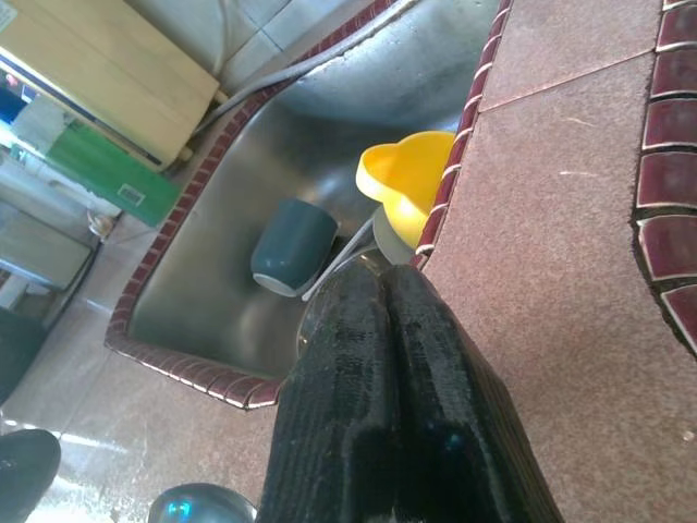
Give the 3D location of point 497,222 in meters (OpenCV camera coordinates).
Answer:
(0.048, -0.011, 0.140)

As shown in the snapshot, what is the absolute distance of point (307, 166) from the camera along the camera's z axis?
56.3cm

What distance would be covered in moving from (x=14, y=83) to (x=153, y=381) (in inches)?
16.18

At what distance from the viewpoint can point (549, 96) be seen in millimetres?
154

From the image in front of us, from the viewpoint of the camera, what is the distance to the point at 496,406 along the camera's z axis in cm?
6.3

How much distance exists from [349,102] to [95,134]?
284 mm

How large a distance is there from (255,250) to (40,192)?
1.742 ft

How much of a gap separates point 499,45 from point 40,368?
725 millimetres

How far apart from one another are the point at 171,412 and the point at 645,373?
8.88 inches

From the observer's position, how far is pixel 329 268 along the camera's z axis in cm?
47.4

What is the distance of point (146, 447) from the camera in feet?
0.79

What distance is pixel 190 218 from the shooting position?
51.0cm

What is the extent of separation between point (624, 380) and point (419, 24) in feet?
1.11

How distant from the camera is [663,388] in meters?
0.09

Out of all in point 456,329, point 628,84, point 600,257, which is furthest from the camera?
point 628,84

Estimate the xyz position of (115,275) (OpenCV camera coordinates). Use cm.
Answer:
(-30.6, 2.4, 57.6)

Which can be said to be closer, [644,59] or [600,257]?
[600,257]

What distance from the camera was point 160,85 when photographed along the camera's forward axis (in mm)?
566

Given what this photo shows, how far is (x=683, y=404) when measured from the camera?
81 mm

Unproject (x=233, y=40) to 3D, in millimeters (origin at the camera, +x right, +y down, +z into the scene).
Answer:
(-152, -287, 580)

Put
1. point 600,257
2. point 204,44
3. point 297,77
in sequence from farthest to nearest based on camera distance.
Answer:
point 204,44, point 297,77, point 600,257

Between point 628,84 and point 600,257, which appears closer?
point 600,257

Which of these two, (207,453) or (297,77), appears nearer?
(207,453)
